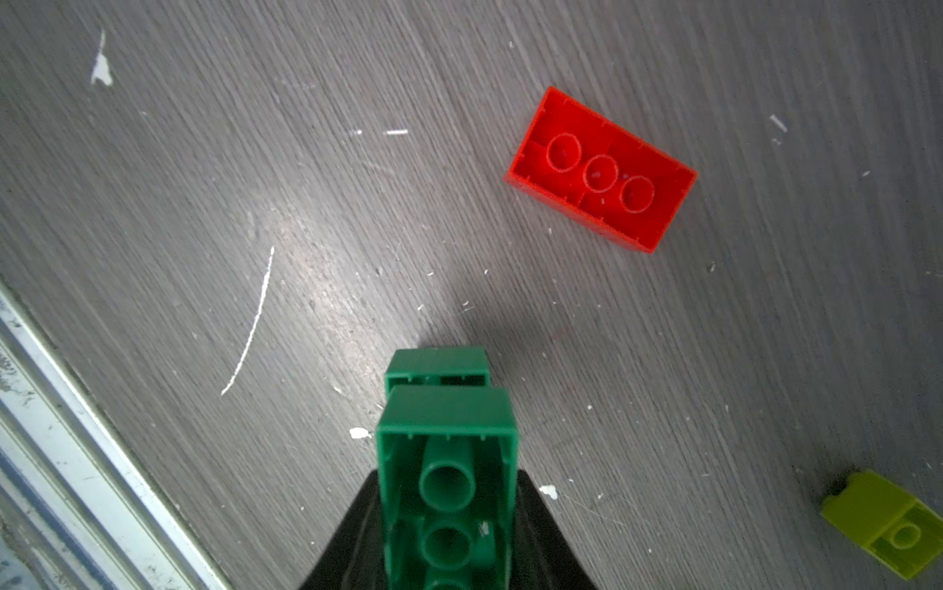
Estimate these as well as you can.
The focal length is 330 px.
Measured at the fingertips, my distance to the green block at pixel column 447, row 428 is 3.3cm.
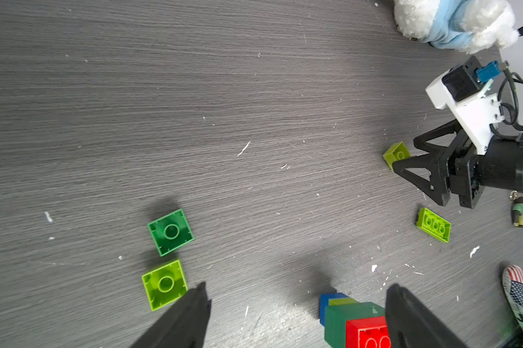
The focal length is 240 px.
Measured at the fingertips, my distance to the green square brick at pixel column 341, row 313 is 17.1cm.
